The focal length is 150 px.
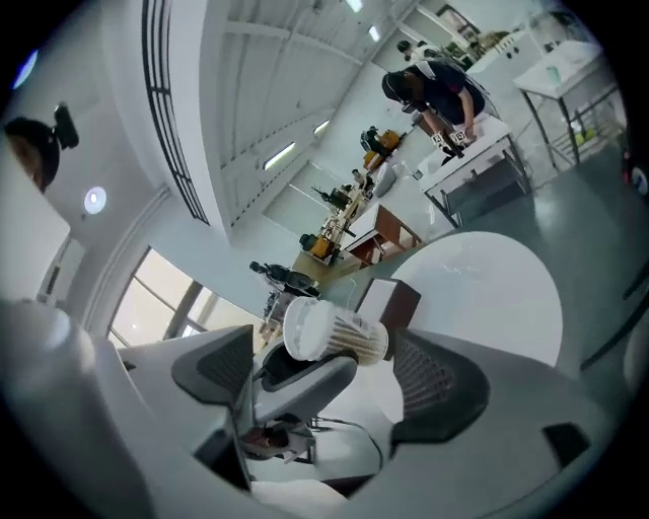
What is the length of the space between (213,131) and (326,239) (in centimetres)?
353.3

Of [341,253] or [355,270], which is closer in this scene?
[355,270]

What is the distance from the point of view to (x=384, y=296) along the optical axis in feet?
1.227

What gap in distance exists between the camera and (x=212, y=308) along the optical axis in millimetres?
3279

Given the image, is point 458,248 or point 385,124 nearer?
point 458,248

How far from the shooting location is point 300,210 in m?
4.908

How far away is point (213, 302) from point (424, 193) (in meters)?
4.535

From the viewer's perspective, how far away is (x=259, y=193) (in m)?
4.274

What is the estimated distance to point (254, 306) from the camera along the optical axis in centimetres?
354.2

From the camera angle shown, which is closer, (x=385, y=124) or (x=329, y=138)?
(x=385, y=124)

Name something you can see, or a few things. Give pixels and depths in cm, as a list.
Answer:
- container (336,334): 11.9 cm

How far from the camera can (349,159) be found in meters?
5.909

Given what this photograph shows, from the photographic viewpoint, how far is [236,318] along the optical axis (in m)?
3.430

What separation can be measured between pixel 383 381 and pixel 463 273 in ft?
1.084

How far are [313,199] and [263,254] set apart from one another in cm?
266.0

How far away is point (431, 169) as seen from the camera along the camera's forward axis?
3.007ft

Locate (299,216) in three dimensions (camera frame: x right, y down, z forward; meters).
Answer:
(-0.716, -1.244, 4.840)

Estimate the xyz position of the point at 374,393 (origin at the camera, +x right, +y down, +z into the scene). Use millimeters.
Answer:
(134, 354, 298)
